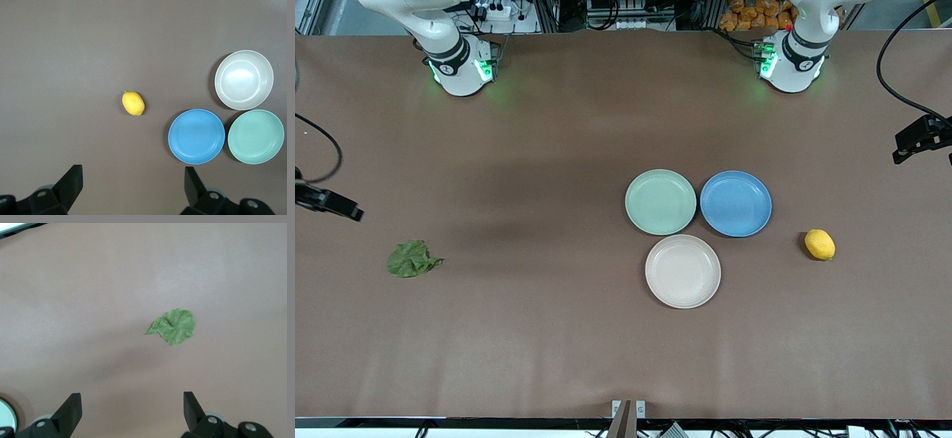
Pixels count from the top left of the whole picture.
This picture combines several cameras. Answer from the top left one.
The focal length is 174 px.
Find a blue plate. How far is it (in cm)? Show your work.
Pixel: (196, 136)
Edges: (176, 157), (217, 116)
Apparent span = sqrt((217 - 176)**2 + (157 - 116)**2) = 58 px
Physical span ~ 20.1 cm
Depth = focal length * physical span / apparent span = 174 * 20.1 / 58 = 60.3 cm
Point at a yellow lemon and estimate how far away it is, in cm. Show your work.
Pixel: (133, 103)
Edges: (133, 91), (133, 115)
Apparent span = 115 - 91 = 24 px
Physical span ~ 7.6 cm
Depth = focal length * physical span / apparent span = 174 * 7.6 / 24 = 55.1 cm
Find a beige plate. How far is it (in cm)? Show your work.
Pixel: (244, 80)
Edges: (244, 50), (244, 109)
Apparent span = 109 - 50 = 59 px
Physical span ~ 20.0 cm
Depth = focal length * physical span / apparent span = 174 * 20.0 / 59 = 59.0 cm
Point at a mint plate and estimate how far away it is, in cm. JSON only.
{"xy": [256, 137], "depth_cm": 62.3}
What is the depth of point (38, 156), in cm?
63.1
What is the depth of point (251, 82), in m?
0.59
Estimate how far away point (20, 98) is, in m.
0.60
